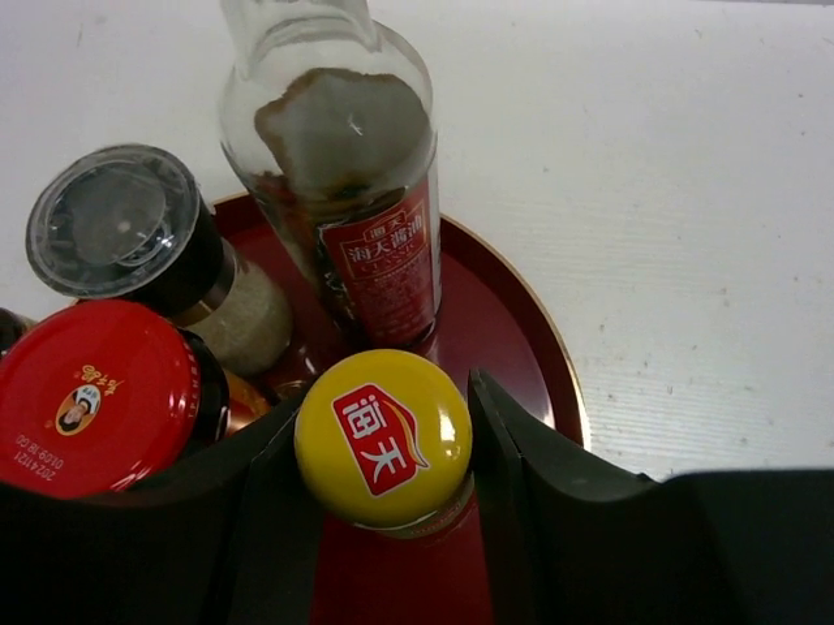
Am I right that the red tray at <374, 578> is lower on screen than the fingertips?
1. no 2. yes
2.
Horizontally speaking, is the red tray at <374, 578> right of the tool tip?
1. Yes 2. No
2.
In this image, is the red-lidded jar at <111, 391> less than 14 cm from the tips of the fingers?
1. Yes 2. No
1.
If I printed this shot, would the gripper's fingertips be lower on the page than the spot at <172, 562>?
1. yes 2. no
2.
